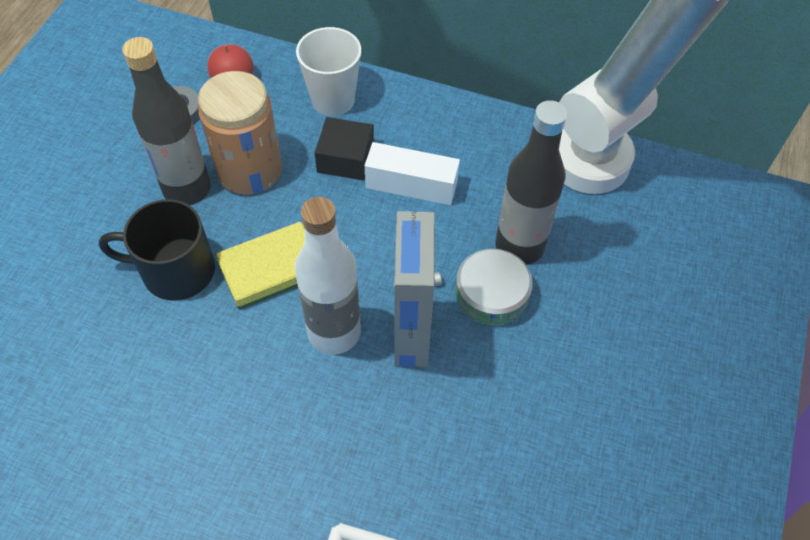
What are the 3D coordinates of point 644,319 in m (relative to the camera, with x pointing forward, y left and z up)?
(0.947, -0.271, -0.056)

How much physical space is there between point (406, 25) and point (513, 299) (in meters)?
0.772

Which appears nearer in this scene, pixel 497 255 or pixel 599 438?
pixel 599 438

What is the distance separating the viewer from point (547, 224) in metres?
0.921

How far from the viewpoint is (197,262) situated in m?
0.919

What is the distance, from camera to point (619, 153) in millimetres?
1027

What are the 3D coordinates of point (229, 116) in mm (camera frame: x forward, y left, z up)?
(916, 193, 168)

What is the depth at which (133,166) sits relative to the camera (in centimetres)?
105.2

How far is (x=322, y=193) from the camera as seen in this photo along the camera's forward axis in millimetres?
1033

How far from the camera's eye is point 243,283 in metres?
0.937

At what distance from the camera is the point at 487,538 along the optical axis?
818 mm

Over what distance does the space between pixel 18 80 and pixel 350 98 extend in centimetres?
45.4

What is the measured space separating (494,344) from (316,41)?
1.482 feet

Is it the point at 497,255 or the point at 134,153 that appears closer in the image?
the point at 497,255

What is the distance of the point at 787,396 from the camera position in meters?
0.900

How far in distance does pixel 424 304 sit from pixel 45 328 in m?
0.444

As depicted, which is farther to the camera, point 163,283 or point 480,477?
point 163,283

